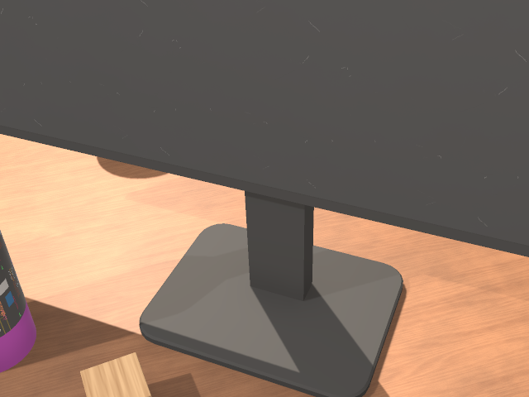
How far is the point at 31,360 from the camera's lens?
59.7cm

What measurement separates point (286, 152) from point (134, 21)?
152 mm

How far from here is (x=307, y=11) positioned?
1.447 feet

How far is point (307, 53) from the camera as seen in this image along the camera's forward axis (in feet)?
1.508

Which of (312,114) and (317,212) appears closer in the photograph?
(312,114)

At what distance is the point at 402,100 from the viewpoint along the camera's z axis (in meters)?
0.453

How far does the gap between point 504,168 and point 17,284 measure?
0.409 m

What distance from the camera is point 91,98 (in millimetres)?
566

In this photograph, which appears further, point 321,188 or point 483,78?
point 321,188

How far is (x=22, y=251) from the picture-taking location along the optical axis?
71.1cm

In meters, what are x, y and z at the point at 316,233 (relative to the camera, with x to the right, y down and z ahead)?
(0.056, 0.038, 0.720)

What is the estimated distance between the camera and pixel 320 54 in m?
0.456

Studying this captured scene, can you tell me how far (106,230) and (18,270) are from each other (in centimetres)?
10.0

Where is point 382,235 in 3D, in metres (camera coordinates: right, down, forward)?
(0.127, 0.040, 0.715)

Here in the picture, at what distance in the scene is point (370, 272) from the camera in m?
0.657

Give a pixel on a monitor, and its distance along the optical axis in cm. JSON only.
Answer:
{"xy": [292, 141], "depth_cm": 51.0}

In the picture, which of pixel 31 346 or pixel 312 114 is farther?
pixel 31 346

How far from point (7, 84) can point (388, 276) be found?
398mm
